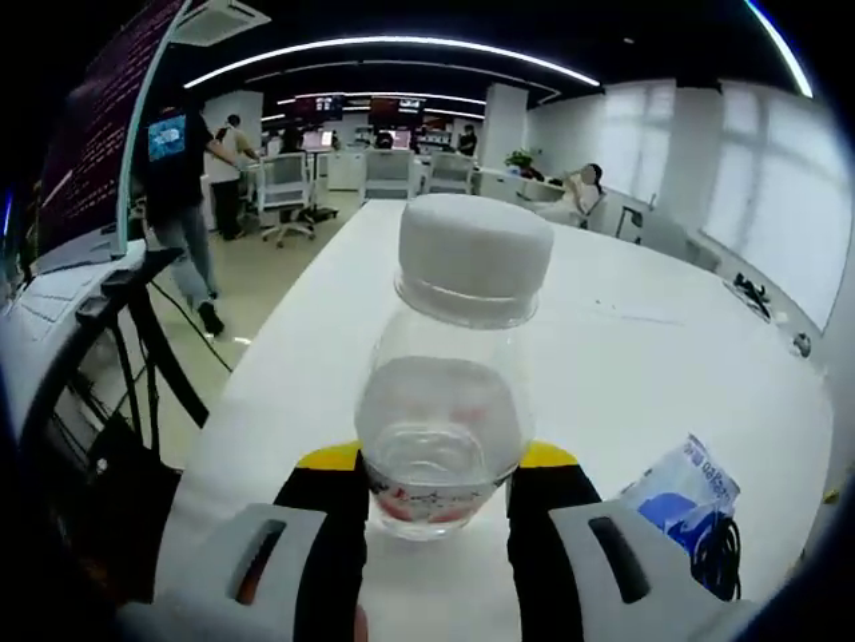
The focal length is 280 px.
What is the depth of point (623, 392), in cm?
25.8
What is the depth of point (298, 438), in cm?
18.4
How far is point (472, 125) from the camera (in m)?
5.162
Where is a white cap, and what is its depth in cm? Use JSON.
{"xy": [473, 253], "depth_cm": 4.9}
